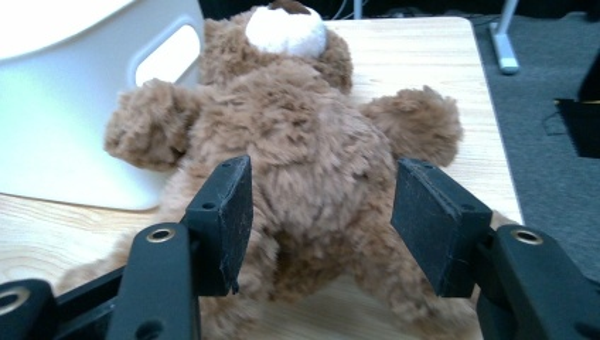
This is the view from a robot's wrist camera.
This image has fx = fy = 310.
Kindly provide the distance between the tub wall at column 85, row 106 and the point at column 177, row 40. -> approx. 0.087 meters
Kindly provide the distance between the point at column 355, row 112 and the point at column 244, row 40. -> approx. 0.110 meters
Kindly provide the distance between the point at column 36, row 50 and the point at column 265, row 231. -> approx. 0.147 meters
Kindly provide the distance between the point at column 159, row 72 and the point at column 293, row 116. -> approx. 0.128 meters
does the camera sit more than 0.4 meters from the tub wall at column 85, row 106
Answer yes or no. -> no
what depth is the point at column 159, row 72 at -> approx. 0.220 meters
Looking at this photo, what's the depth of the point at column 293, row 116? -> approx. 0.151 meters
